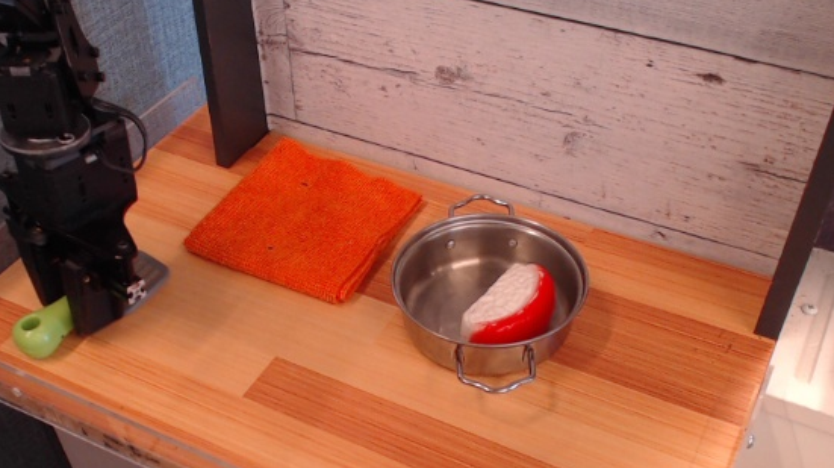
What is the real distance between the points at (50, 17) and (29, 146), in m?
0.066
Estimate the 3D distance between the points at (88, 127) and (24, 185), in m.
0.043
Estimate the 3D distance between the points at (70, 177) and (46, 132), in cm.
2.4
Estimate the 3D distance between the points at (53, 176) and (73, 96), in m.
0.037
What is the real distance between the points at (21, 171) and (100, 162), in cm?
3.6
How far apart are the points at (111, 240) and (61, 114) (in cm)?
6.2
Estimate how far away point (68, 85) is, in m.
0.410
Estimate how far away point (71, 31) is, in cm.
39.2
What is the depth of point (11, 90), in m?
0.397
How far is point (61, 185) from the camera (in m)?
0.424
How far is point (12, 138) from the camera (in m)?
0.412
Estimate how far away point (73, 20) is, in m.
0.394
